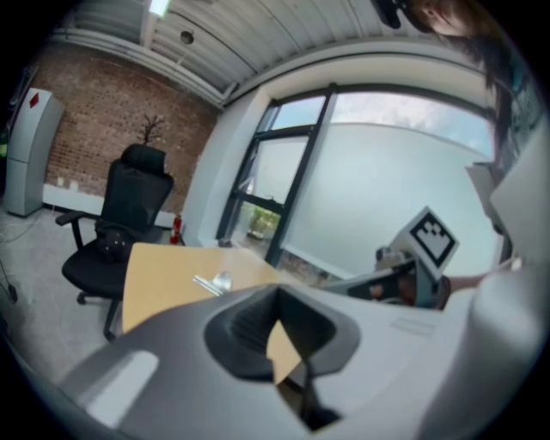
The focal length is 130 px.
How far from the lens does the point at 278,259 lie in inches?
44.46

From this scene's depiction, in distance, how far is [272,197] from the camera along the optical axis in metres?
1.35

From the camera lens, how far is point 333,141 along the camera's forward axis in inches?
40.03

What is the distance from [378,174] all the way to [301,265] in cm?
94.8

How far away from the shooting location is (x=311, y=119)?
4.027 feet

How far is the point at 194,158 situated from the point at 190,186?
20.21 inches

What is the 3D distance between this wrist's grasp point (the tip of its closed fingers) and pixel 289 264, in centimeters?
110.5

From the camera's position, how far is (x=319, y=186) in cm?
104.7

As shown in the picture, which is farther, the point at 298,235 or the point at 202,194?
the point at 202,194

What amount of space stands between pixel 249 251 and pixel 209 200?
3.268 feet

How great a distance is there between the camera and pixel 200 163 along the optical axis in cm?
198.9

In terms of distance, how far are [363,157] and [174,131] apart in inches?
105.45

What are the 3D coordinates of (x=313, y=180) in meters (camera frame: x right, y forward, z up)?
(0.323, 1.087, 0.354)

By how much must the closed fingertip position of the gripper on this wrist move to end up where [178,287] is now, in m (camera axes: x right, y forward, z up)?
(-0.293, 0.190, -0.142)

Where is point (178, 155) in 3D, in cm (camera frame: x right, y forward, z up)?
(-167.9, 177.6, 112.1)

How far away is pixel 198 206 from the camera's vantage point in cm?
158.7

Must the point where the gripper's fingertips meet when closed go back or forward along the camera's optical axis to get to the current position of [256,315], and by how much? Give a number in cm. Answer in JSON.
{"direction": "back", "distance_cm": 3.5}

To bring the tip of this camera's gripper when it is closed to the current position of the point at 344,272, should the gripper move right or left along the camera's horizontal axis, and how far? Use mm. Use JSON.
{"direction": "right", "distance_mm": 479}

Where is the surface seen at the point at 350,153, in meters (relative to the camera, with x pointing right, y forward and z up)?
(0.611, 0.921, 0.555)

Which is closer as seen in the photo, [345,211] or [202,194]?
[345,211]

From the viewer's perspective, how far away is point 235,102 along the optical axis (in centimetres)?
173.0

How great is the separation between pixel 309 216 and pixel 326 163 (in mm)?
484

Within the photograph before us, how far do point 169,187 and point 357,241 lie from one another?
1388 mm

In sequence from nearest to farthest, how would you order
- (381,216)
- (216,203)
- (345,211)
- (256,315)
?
(256,315)
(381,216)
(345,211)
(216,203)

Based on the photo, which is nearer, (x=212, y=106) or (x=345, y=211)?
(x=345, y=211)

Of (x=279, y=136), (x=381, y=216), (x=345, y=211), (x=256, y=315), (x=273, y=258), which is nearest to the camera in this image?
(x=256, y=315)

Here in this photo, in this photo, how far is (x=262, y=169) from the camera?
1.53 metres
